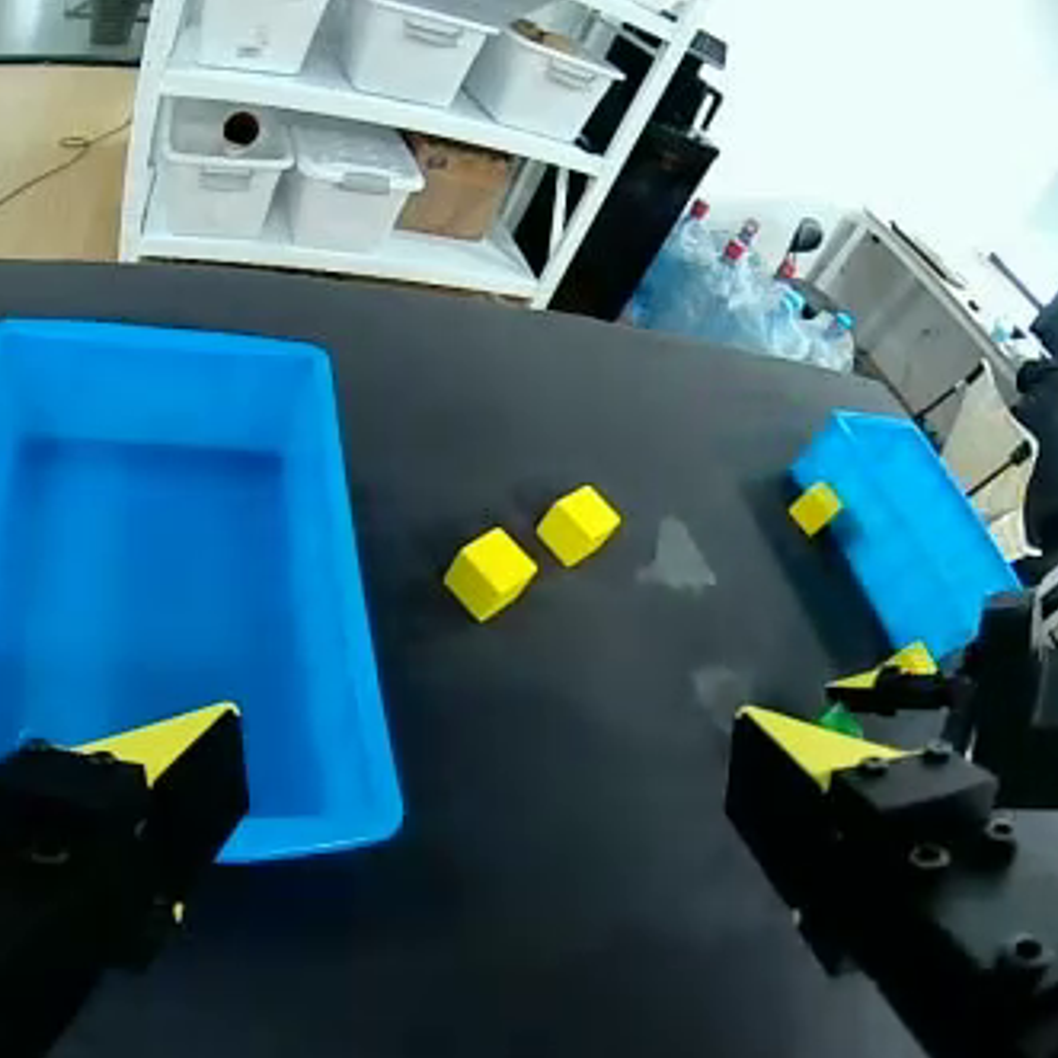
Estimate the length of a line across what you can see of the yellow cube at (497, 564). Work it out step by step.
Physical span: about 4.0 cm
Opposite edges: (461, 601), (517, 545)
Span in the image = sqrt((517 - 461)^2 + (601 - 545)^2) = 79 px
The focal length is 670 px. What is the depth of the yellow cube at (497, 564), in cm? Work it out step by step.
Depth = focal length * physical span / span in the image = 670 * 4.0 / 79 = 33.9 cm
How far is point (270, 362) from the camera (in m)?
0.308
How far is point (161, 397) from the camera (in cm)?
30.4
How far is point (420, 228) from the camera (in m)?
1.747
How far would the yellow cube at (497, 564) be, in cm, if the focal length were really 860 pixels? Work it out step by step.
Depth = focal length * physical span / span in the image = 860 * 4.0 / 79 = 43.5 cm
